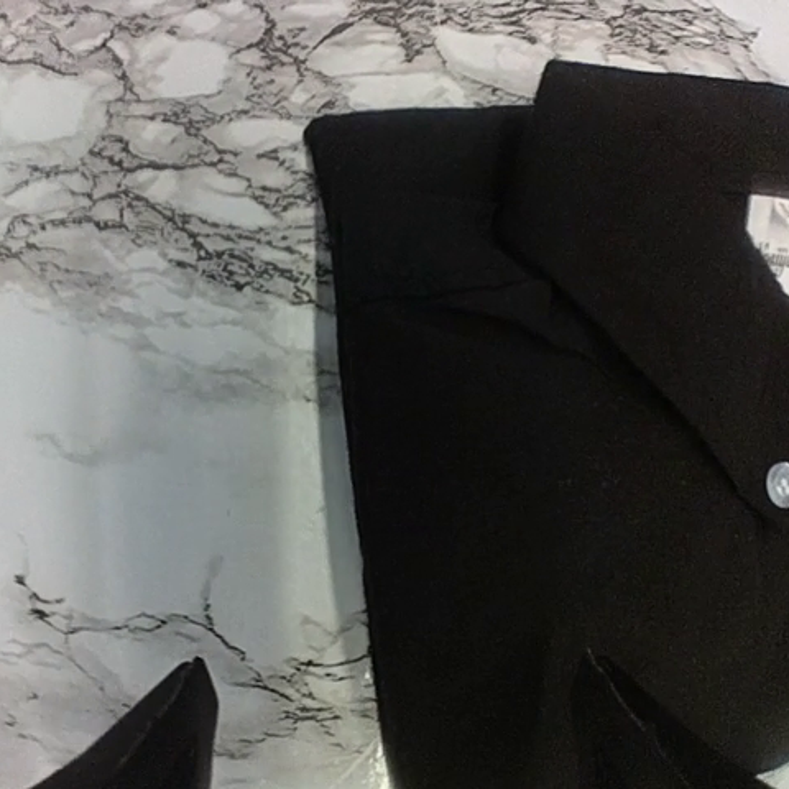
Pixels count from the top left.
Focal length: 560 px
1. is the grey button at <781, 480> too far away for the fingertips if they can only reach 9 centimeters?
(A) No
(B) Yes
B
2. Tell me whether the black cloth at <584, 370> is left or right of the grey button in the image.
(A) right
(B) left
B
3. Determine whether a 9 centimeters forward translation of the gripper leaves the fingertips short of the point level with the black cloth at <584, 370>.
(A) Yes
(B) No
B
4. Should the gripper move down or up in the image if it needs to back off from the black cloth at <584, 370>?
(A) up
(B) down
B
